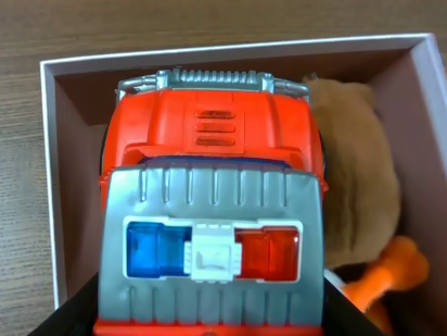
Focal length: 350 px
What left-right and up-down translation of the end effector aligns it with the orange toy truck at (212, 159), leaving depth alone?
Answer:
Right: 0.1cm, up: 3.9cm.
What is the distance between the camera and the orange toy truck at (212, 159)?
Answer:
7.6cm.
